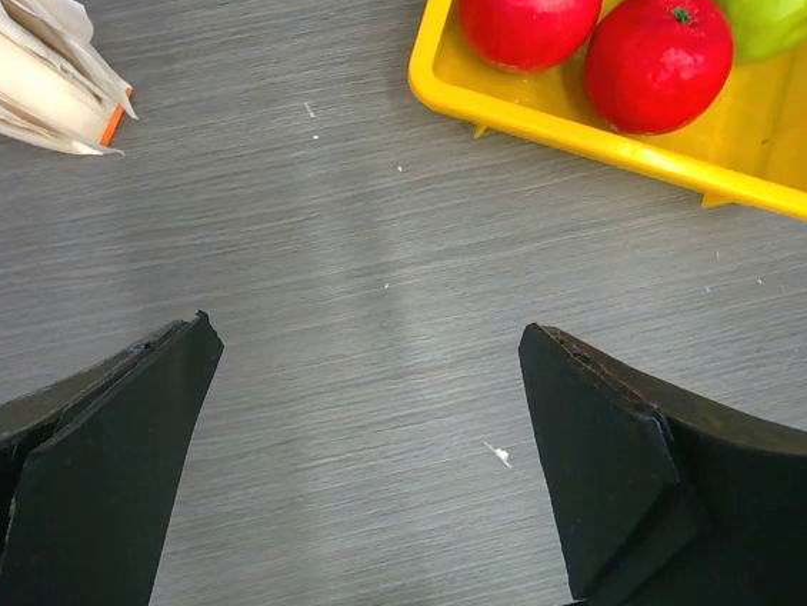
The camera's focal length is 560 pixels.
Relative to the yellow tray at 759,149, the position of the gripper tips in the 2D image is lower.
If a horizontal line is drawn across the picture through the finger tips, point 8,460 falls below it.
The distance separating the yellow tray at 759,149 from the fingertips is 13 in.
